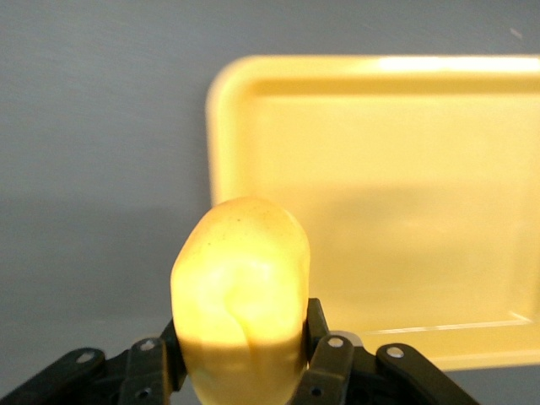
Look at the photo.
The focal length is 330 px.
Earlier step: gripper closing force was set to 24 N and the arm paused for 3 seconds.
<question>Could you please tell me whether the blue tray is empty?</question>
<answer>The tray is yellow, not blue, and it looks empty.</answer>
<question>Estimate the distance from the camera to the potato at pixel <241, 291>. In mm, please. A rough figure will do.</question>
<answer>112 millimeters, roughly.</answer>
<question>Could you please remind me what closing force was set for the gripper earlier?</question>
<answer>The gripper closing force was set to 24 N.</answer>
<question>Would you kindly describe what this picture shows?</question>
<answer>A black gripper holds a rounded, yellowish, potato-like object beside a yellow tray on a grey surface.</answer>
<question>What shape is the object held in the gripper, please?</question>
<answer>A rounded, elongated oval.</answer>
